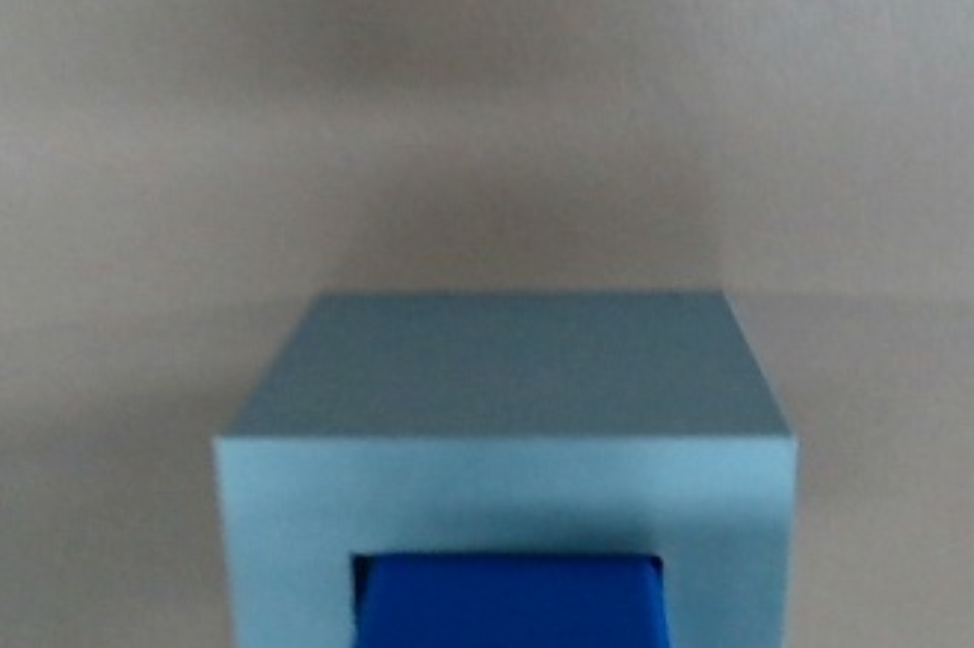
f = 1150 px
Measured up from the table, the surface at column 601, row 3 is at 0.0 cm.
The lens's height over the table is 24.2 cm.
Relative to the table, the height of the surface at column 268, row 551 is 7.9 cm.
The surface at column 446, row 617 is 9.6 cm above the table.
